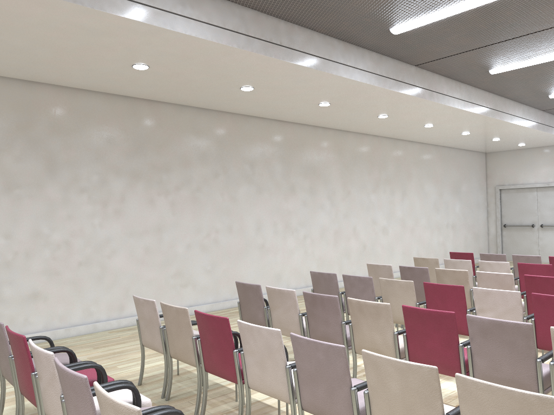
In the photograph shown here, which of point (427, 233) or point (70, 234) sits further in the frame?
point (427, 233)

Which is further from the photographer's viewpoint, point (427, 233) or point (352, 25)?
point (427, 233)

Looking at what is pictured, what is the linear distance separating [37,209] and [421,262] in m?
5.81

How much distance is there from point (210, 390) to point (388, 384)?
2.45m

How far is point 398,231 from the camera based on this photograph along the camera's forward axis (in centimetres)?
1216

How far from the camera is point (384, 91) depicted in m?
7.36

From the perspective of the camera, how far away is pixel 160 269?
7677 millimetres

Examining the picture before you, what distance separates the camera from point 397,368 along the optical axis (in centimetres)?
242

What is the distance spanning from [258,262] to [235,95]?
321 centimetres

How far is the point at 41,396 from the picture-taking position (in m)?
3.04

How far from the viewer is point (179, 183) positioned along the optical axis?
795cm

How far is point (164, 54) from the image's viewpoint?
5484 millimetres

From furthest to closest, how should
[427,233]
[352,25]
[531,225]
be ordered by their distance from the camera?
1. [531,225]
2. [427,233]
3. [352,25]

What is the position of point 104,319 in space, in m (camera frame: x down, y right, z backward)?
(1.63, -2.54, -7.04)

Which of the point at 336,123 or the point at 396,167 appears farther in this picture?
the point at 396,167

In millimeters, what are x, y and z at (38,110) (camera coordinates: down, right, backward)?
(-1324, -3241, -6509)

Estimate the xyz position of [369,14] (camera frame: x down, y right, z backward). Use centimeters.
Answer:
(-231, 111, -573)

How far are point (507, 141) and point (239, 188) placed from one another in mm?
8250

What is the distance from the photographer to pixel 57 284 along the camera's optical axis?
21.7 feet

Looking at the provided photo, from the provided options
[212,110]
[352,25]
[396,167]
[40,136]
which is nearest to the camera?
[352,25]

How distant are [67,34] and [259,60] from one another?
2124 mm

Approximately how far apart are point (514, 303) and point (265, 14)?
4098 millimetres

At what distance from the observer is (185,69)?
6060mm
